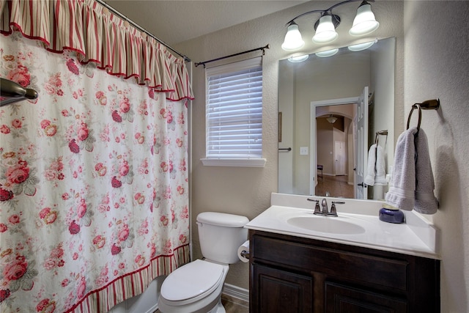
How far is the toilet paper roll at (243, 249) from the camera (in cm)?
137.6
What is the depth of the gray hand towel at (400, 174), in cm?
83.9
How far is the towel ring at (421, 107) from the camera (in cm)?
83.9
